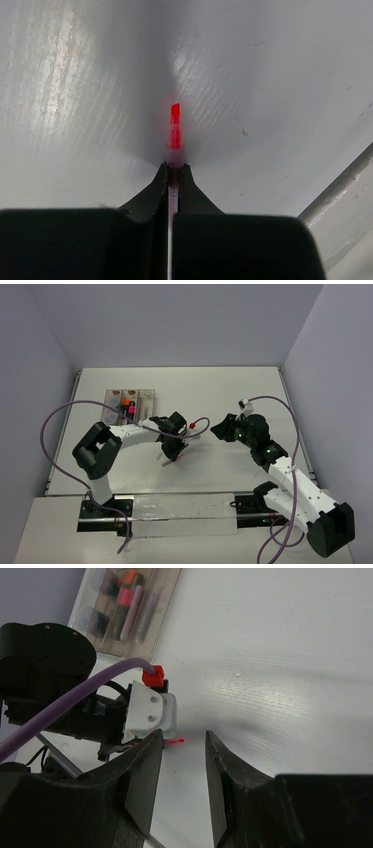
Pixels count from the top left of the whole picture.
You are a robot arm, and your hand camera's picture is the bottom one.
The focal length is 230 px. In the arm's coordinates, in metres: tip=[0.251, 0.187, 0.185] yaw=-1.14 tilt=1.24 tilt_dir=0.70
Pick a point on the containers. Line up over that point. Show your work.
Containers: at (165, 604)
Going straight down, the gripper lands at: (271, 751)
Error right in the picture ≈ -0.174 m
Error up in the picture ≈ 0.288 m
Picture right, in the arm's axes = (cos(yaw), sin(yaw)) = (cos(-1.14), sin(-1.14)) = (0.418, -0.909)
Picture up, in the arm's axes = (-sin(yaw), cos(yaw)) = (0.909, 0.418)
Move = error right * picture right + error up * picture up = -0.174 * (0.418, -0.909) + 0.288 * (0.909, 0.418) = (0.189, 0.279) m
Target = tip + move = (0.251, 0.187) + (0.189, 0.279) = (0.440, 0.466) m
Length of the move = sqrt(0.189^2 + 0.279^2) = 0.337 m
Lined up before the move (within 0.02 m)? 0.337 >= 0.02, so no
